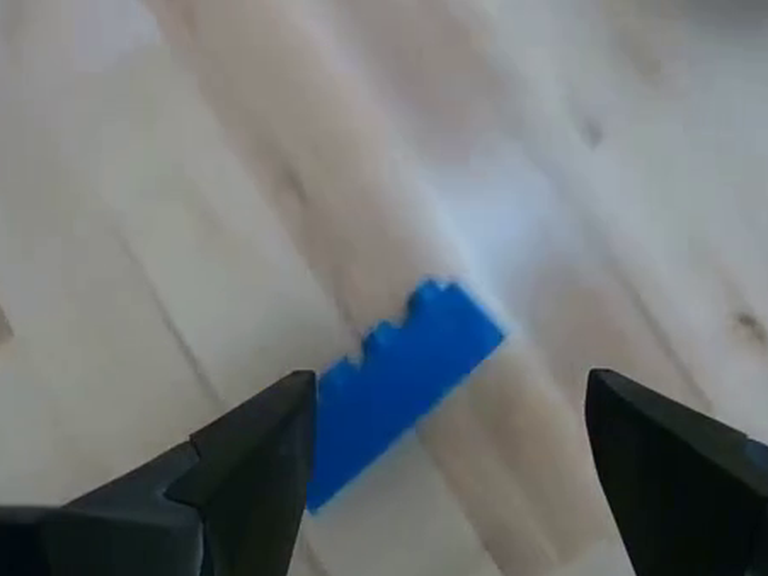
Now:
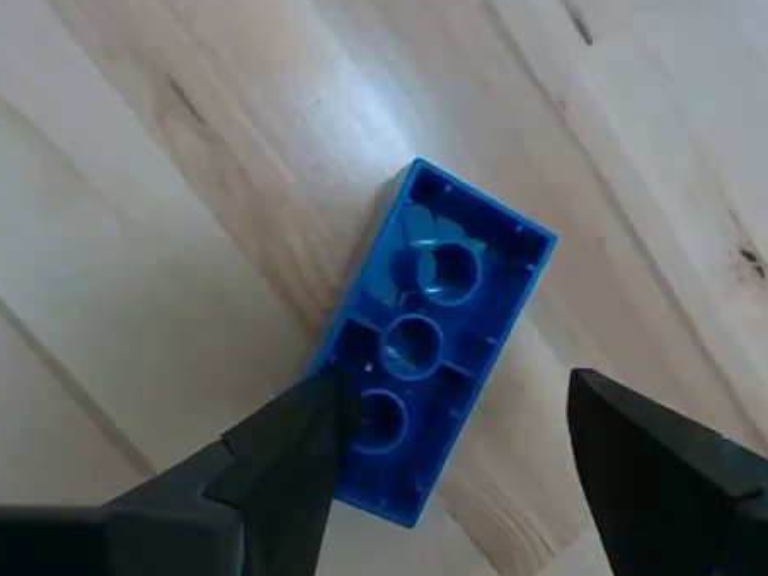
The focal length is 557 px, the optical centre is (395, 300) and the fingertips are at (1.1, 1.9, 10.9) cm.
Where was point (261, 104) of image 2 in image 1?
[347, 188]
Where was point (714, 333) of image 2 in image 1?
[713, 385]
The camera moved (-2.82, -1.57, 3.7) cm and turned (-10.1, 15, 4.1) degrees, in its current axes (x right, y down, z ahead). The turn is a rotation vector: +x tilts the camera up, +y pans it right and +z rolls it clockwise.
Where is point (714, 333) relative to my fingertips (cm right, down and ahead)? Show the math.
In image 1: (713, 385)
Lens distortion: small
Corrected for the turn = (713, 385) rotated by (10.1, -15, -4.1) degrees = (541, 267)
Disparity in x = 541 - 714 = -173 px
Pixels from centre = 541 - 395 = 146 px
Depth = (focal length * move right - pixels from centre * move ahead) / disparity = (557 * (-2.82) - 146 * 3.7) / (-173) = (-1570.74 - 540.2) / (-173) = -2110.94 / (-173) = 12.2 cm
Right of the camera = (x - centre x) * depth / focal length = (714 - 395) * 12.2 / 557 = 7.0 cm
Down from the camera = (y - centre y) * depth / focal length = (333 - 300) * 12.2 / 557 = 0.7 cm
From the fingertips = (right, down, depth) - fingertips = (7.0, 0.7, 12.2) - (1.1, 1.9, 10.9) = (5.9, -1.2, 1.3) cm
Between the fingers? no
